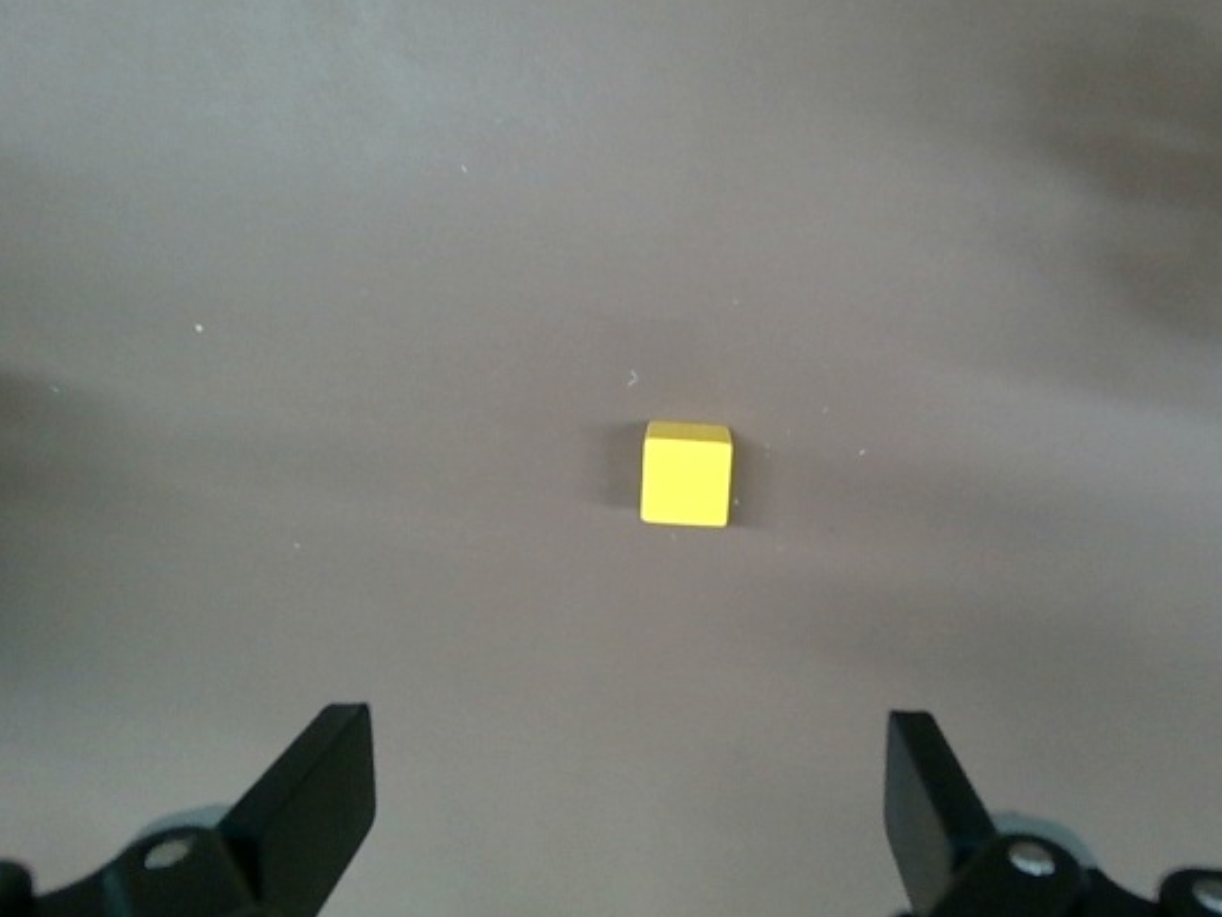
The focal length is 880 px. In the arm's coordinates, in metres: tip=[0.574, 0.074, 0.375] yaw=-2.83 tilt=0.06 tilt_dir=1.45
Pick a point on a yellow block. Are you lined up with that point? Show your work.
Yellow block: at (686, 456)
Going straight down, the gripper lands at: (686, 407)
Error right in the picture ≈ 0.001 m
Error up in the picture ≈ -0.019 m
Picture right, in the arm's axes = (cos(yaw), sin(yaw)) = (cos(-2.83), sin(-2.83)) = (-0.952, -0.307)
Picture up, in the arm's axes = (-sin(yaw), cos(yaw)) = (0.307, -0.952)
Move = error right · picture right + error up · picture up = 0.001 · (-0.952, -0.307) + (-0.019) · (0.307, -0.952) = (-0.007, 0.018) m
Target = tip + move = (0.574, 0.074) + (-0.007, 0.018) = (0.567, 0.092) m
Length of the move = √((-0.007)² + 0.018²) = 0.019 m
Lined up (within 0.02 m)? 0.019 < 0.02, so yes
